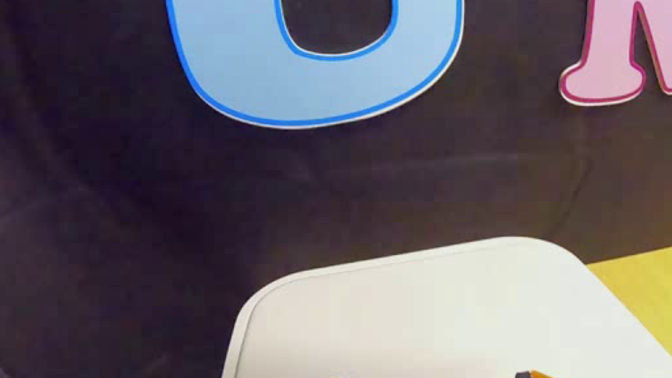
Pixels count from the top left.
<question>Please tell me the depth of the garbage bin at 434,348 as seen from the camera.</question>
<answer>approx. 17.8 centimetres</answer>
<question>Checking: how far is point 294,361 from my camera right now?</question>
<answer>approx. 18.9 centimetres</answer>
<question>Seen from the camera, which is farther off, point 235,359 or point 140,92?</question>
<answer>point 140,92</answer>
<question>Give the 3D distance separating the garbage bin at 434,348 and point 140,92.</question>
<answer>approx. 39.9 centimetres</answer>
<question>Estimate depth: point 565,58.</question>
<answer>approx. 38.1 centimetres</answer>
<question>Let me check the distance from point 585,183 to point 565,58.</question>
<answer>approx. 19.8 centimetres</answer>
